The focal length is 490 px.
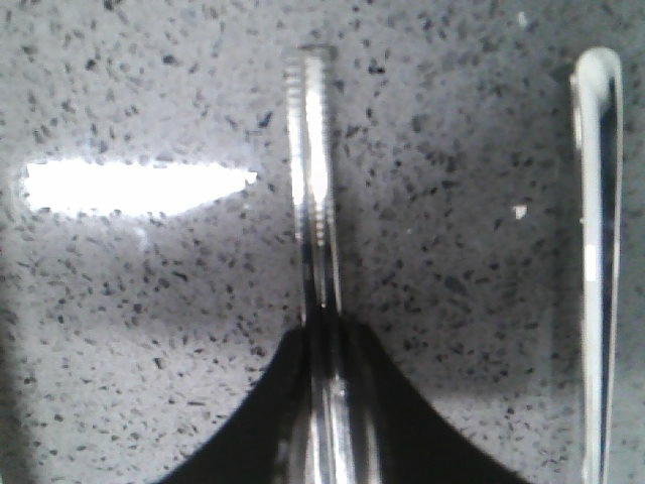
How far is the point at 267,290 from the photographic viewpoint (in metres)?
0.12

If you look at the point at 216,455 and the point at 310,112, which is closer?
the point at 216,455

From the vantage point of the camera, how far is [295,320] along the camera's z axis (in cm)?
11.9

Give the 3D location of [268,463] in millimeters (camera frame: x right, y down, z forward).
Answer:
(-8, 37, 79)

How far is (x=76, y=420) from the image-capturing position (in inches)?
5.10

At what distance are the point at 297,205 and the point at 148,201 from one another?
0.107 feet

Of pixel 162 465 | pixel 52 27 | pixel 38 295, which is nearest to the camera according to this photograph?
pixel 162 465

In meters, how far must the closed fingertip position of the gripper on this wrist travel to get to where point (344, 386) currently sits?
0.006

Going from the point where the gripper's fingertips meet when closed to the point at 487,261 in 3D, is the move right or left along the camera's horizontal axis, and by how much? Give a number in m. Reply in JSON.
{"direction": "right", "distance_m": 0.035}

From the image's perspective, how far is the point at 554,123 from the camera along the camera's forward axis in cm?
10.3

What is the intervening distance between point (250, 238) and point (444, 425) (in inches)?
2.27

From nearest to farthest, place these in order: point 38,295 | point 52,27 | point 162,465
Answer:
point 162,465 → point 52,27 → point 38,295

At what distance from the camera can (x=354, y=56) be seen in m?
0.10

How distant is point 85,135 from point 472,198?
0.274ft

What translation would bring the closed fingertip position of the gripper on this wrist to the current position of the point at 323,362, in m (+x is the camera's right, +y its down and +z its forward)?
(-0.002, -0.001, -0.001)

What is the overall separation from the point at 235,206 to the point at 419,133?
0.04m

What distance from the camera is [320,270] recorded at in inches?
4.49

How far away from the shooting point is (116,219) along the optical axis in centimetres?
11.1

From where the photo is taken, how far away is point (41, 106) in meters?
0.10

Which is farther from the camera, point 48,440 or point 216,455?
point 48,440

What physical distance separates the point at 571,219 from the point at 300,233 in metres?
0.06

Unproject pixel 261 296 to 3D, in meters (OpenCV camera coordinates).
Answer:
(-0.014, 0.016, 0.117)

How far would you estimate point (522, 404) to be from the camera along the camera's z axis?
128 millimetres

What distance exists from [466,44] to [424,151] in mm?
22

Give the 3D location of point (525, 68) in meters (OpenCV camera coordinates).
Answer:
(0.041, -0.032, 0.100)

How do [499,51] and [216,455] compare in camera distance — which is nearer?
[216,455]

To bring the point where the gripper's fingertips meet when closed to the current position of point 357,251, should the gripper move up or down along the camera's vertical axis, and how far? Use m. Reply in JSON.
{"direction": "up", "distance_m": 0.027}
